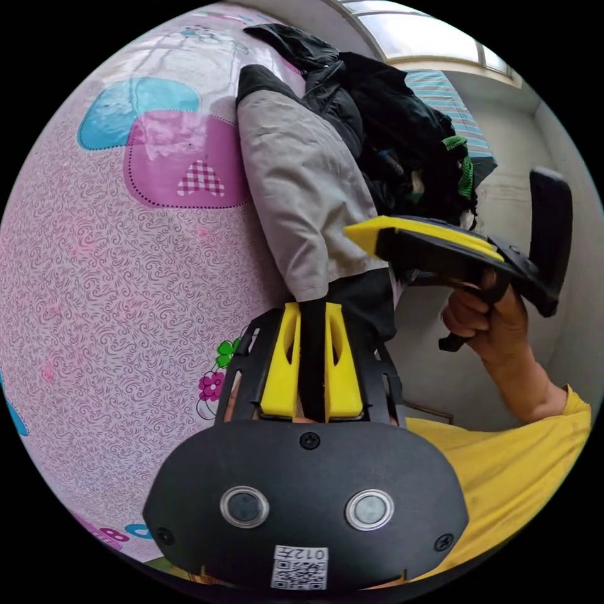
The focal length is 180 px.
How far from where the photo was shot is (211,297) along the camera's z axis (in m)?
0.148

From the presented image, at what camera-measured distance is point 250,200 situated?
0.175 metres

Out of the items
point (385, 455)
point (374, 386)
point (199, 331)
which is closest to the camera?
point (385, 455)

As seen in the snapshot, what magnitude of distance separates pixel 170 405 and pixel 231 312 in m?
0.105

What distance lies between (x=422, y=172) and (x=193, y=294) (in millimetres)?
780

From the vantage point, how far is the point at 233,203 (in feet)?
0.521

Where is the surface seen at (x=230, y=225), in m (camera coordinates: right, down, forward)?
(-0.076, -0.082, 0.159)

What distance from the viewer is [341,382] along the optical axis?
71mm

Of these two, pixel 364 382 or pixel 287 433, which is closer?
pixel 287 433

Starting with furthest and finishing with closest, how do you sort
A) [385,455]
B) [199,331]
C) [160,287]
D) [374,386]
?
[199,331] > [160,287] > [374,386] > [385,455]

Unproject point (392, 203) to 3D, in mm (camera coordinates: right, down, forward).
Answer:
(290, -344, 487)

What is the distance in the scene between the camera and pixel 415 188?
1.598ft

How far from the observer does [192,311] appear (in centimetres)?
13.3

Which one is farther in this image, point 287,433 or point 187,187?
point 187,187

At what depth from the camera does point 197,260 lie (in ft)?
0.441

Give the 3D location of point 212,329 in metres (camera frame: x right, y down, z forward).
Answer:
(-0.086, 0.021, 0.148)

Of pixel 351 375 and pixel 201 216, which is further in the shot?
pixel 201 216

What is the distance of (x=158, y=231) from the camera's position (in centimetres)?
10.5

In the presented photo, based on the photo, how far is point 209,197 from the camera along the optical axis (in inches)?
5.41

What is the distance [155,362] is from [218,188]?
0.562ft

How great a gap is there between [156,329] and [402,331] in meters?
2.558

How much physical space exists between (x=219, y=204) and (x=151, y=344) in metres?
0.143

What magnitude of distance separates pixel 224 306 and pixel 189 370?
0.068m
